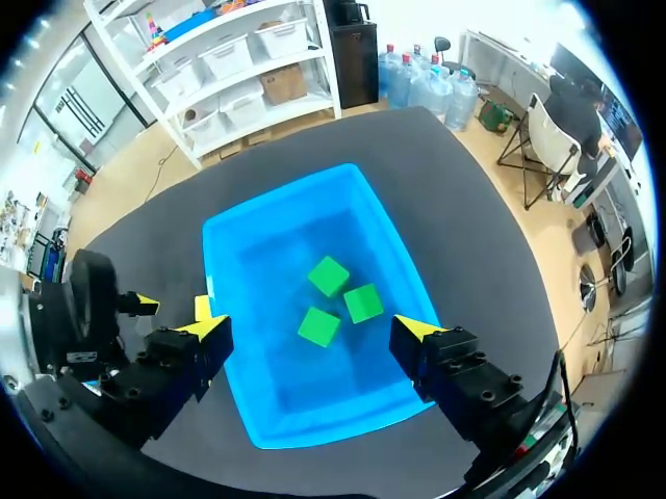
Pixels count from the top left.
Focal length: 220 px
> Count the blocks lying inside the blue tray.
There are three blocks in the tray.
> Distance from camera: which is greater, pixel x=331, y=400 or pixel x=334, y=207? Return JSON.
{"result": "pixel x=334, y=207"}
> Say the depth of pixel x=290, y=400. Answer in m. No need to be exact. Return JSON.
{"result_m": 0.19}
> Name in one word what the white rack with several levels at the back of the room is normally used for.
Storage
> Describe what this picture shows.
A wide-angle view shows black gripper jaws with yellow tips above a blue tray of green cubes on a dark table, with shelves, water bottles and a person at a desk in the background.
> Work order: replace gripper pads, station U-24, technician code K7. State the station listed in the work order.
Station U-24
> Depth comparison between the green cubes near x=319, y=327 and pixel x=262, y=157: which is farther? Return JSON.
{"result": "pixel x=262, y=157"}
